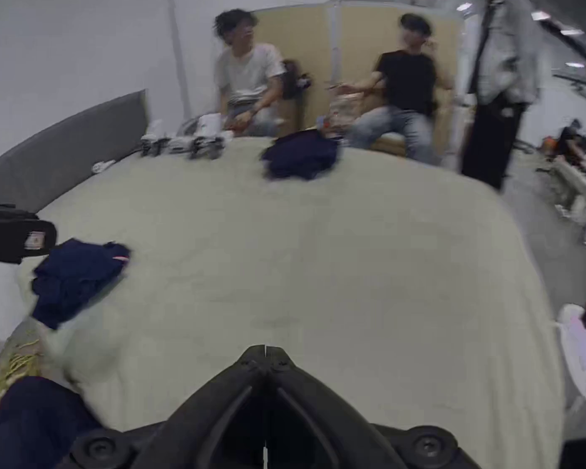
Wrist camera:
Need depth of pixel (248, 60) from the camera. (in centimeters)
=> 125.9
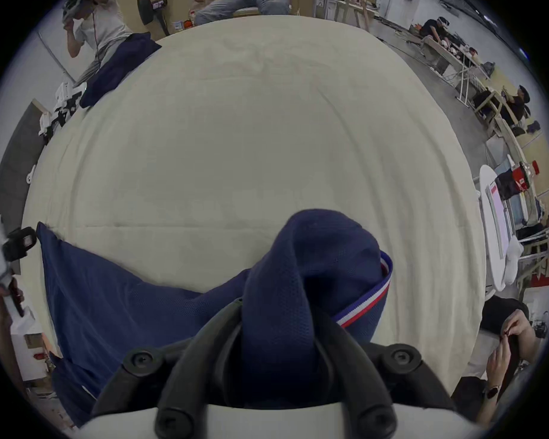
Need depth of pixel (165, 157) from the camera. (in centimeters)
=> 14.6
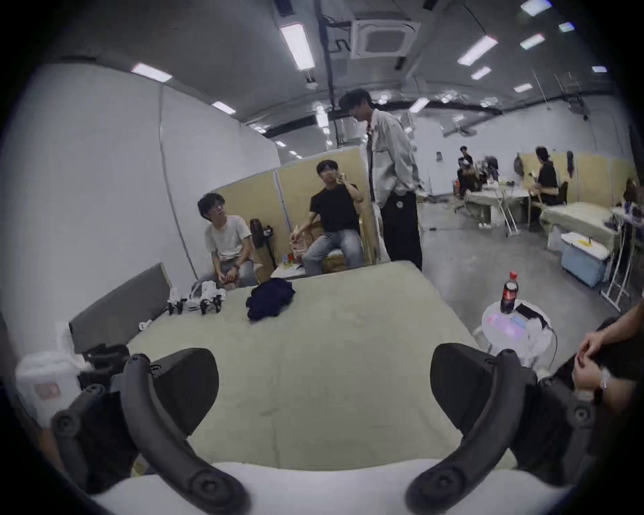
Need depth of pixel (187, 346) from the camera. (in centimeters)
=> 75.1
